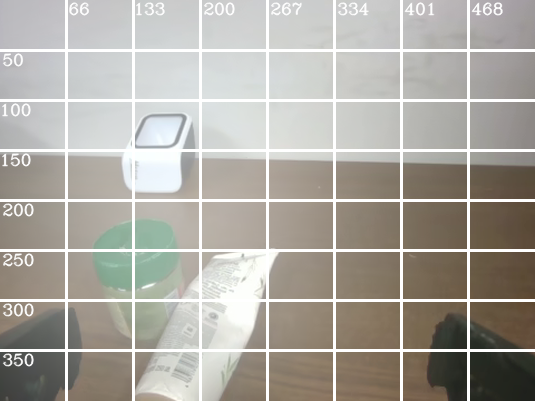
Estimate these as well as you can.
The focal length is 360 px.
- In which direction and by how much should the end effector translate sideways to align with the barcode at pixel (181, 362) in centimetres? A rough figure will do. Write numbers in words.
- left: five centimetres
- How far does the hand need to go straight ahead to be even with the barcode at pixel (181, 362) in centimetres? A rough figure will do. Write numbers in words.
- ten centimetres
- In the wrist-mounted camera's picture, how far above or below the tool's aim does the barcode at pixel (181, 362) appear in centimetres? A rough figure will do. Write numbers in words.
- down: twelve centimetres
